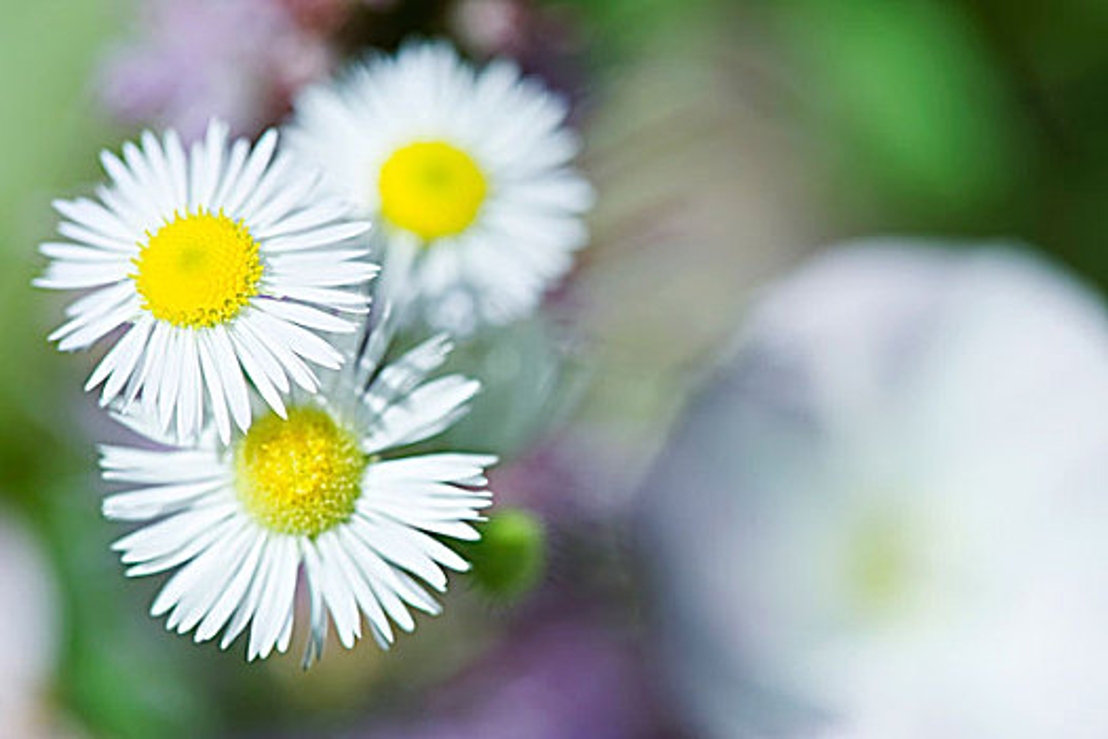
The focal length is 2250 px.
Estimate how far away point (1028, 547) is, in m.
0.165
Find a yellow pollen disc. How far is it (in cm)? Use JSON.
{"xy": [197, 271], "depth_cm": 11.3}
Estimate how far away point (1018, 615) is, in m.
0.164
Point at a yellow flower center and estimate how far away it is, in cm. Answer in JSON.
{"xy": [298, 471], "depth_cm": 11.7}
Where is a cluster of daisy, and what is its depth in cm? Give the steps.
Pixel: (309, 338)
Edge pixels: (182, 630), (444, 47)
Span in pixels = sqrt((444 - 182)**2 + (630 - 47)**2) = 639 px
Actual span ~ 3.4 cm
Distance = focal length * actual span / span in pixels = 2250 * 3.4 / 639 = 12.0 cm
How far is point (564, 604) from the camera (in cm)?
17.1
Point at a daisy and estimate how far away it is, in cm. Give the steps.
Pixel: (309, 509)
Edge pixels: (127, 573), (494, 459)
Span in pixels = sqrt((494 - 127)**2 + (573 - 459)**2) = 384 px
Actual span ~ 2.0 cm
Distance = focal length * actual span / span in pixels = 2250 * 2.0 / 384 = 11.7 cm
